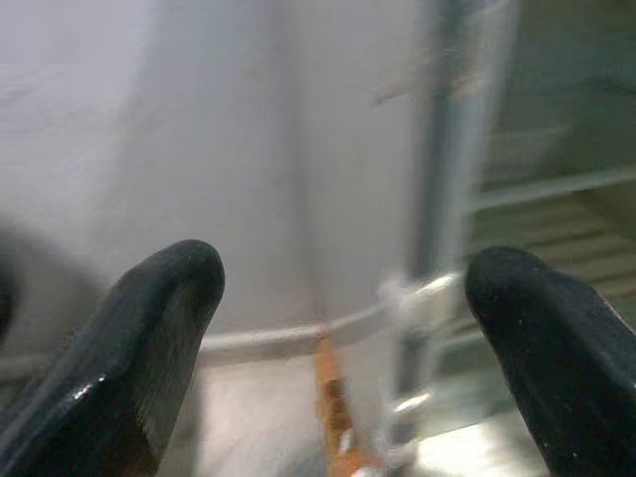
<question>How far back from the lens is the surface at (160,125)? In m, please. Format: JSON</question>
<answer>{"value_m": 0.575}</answer>
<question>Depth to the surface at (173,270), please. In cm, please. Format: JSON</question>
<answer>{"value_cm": 7.8}</answer>
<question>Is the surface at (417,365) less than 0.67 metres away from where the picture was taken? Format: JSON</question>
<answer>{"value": true}</answer>
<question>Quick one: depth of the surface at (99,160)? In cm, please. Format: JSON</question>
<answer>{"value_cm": 59.9}</answer>
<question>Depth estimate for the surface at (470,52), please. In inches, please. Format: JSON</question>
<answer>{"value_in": 5.7}</answer>
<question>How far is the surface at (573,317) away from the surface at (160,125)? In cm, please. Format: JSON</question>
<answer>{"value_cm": 60.3}</answer>
